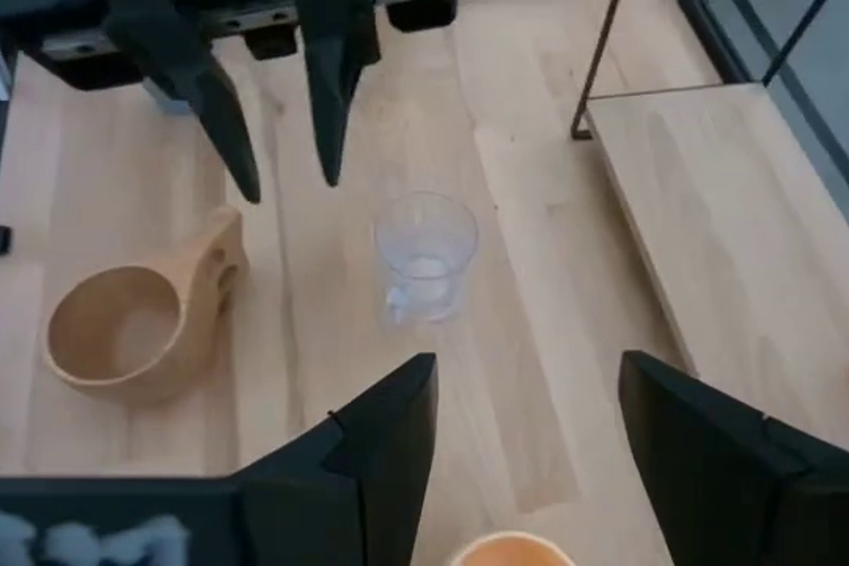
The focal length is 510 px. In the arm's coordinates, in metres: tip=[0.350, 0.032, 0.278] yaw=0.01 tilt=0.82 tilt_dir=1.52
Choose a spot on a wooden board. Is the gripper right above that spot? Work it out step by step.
Wooden board: at (782, 312)
Where the gripper would land: (466, 484)
Offset right in the picture ~ 0.246 m
Offset up in the picture ~ 0.125 m
Picture right, in the arm's axes = (cos(yaw), sin(yaw)) = (cos(0.01), sin(0.01)) = (1.000, 0.010)
Picture up, in the arm's axes = (-sin(yaw), cos(yaw)) = (-0.010, 1.000)
Move = offset right * picture right + offset up * picture up = 0.246 * (1.000, 0.010) + 0.125 * (-0.010, 1.000) = (0.245, 0.127) m
Target = tip + move = (0.350, 0.032) + (0.245, 0.127) = (0.595, 0.159) m
Distance to move = sqrt(0.245**2 + 0.127**2) = 0.276 m
Lined up (within 0.02 m)? 0.276 >= 0.02, so no
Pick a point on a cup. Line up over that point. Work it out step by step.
Cup: at (425, 225)
Where the gripper would land: (466, 484)
Offset right in the picture ~ -0.040 m
Offset up in the picture ~ 0.214 m
Picture right, in the arm's axes = (cos(yaw), sin(yaw)) = (cos(0.01), sin(0.01)) = (1.000, 0.010)
Picture up, in the arm's axes = (-sin(yaw), cos(yaw)) = (-0.010, 1.000)
Move = offset right * picture right + offset up * picture up = -0.040 * (1.000, 0.010) + 0.214 * (-0.010, 1.000) = (-0.042, 0.214) m
Target = tip + move = (0.350, 0.032) + (-0.042, 0.214) = (0.308, 0.246) m
Distance to move = sqrt((-0.042)**2 + 0.214**2) = 0.218 m
Lined up already (within 0.02 m)? 0.218 >= 0.02, so no
